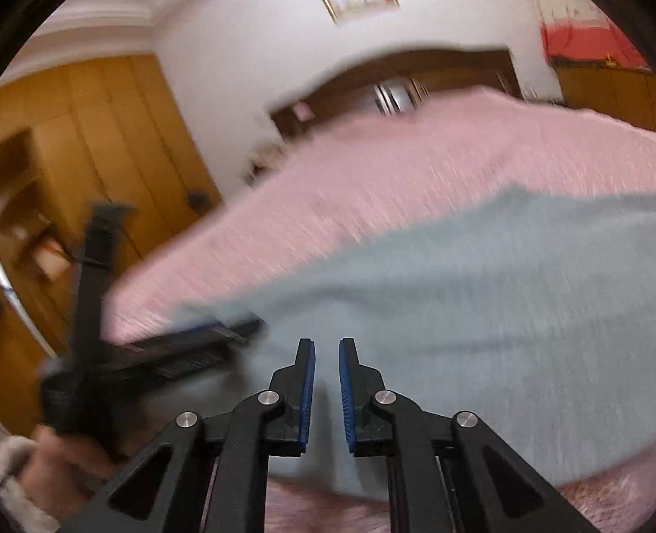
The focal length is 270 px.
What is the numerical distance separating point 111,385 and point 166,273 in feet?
1.763

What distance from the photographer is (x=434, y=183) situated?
36.0 cm

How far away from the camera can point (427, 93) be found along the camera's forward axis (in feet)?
5.118

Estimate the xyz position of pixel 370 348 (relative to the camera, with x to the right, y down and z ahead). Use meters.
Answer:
(0.028, 0.052, 0.165)

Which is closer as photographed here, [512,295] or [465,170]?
[512,295]

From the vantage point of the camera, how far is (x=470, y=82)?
1396 mm

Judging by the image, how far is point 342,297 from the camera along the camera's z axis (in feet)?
0.713

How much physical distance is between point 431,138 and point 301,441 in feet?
2.552

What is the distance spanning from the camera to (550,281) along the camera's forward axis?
0.133 metres

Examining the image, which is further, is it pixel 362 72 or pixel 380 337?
pixel 362 72

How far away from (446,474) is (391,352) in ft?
0.333

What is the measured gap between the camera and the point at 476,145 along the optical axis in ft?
1.478

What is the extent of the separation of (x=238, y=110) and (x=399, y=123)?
1.557 metres

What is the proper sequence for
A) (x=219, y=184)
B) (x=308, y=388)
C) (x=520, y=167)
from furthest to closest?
(x=219, y=184) → (x=520, y=167) → (x=308, y=388)

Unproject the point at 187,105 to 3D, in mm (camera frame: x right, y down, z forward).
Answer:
(-1425, -1658, 2085)

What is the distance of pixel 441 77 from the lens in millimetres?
1462

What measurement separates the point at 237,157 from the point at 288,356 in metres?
2.554

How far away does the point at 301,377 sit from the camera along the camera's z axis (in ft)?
0.309

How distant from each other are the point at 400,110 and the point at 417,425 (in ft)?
6.845

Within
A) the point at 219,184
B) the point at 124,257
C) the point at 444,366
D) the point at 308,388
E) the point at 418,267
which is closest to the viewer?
the point at 308,388

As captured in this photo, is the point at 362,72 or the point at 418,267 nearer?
the point at 418,267

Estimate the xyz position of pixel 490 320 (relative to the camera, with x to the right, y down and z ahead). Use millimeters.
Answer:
(100, 32, 139)

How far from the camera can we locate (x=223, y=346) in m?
0.162
